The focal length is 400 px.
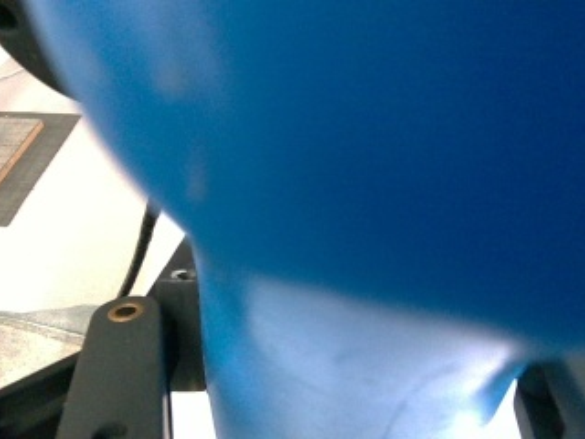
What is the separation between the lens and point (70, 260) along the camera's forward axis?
103.4cm

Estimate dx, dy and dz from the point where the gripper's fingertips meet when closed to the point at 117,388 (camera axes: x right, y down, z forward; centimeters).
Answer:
(-3.2, 1.8, -5.6)

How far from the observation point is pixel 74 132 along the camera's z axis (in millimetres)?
1428

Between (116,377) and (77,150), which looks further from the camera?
(77,150)

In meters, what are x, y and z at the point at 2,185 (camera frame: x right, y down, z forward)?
(-0.898, -0.105, 1.209)

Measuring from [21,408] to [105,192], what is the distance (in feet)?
4.205

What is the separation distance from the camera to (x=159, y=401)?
5.5 cm

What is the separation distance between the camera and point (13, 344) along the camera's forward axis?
1.009ft

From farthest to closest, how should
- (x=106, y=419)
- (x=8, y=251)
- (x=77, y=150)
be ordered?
(x=77, y=150) → (x=8, y=251) → (x=106, y=419)

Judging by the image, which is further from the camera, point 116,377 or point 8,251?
point 8,251

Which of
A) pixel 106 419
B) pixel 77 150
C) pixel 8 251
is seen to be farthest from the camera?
pixel 77 150

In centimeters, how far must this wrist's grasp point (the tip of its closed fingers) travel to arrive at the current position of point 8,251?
120.7

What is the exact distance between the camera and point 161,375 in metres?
0.060

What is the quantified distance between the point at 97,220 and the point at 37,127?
0.542 metres

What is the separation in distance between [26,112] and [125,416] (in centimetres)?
176.3

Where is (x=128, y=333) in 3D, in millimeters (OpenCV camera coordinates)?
(-29, 20, 70)

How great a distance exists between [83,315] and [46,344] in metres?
0.040

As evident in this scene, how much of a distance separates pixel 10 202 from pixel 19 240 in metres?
0.172

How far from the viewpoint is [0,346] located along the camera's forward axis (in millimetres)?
306

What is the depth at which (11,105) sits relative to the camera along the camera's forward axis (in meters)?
1.484

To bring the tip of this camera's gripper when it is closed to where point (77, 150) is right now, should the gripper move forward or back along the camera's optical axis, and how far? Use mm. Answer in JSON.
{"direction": "forward", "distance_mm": 1246}

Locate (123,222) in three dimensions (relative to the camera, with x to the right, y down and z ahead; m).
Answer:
(-0.489, 0.008, 1.141)

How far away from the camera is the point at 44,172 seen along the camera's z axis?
4.155 feet

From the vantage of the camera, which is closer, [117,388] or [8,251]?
[117,388]

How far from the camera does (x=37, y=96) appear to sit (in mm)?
1546

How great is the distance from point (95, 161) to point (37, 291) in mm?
519
